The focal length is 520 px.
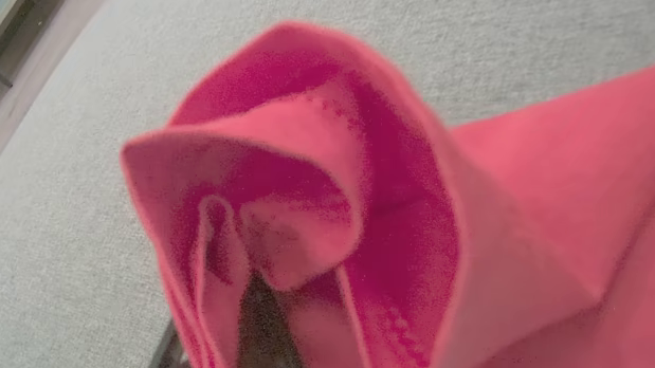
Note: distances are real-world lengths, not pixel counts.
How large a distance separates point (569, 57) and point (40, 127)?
0.427 metres

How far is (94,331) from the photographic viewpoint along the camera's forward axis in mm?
249

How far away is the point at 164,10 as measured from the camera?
16.51 inches

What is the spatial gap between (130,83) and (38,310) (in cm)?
17.8

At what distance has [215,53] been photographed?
32.4cm

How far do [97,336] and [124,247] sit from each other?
1.96 inches

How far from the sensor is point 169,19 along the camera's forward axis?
40.0 centimetres

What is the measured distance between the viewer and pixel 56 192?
35.2 centimetres

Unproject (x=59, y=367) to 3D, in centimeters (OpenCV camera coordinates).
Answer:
(-14.3, 9.8, 25.1)

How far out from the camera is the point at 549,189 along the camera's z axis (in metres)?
0.132

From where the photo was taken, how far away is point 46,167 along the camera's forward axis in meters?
0.388

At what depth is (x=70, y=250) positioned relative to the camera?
0.977ft

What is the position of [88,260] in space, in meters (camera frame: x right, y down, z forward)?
(-0.137, 0.043, 0.281)

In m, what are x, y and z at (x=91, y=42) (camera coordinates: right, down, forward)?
(-0.227, -0.139, 0.492)

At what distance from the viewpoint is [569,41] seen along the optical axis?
0.192 m
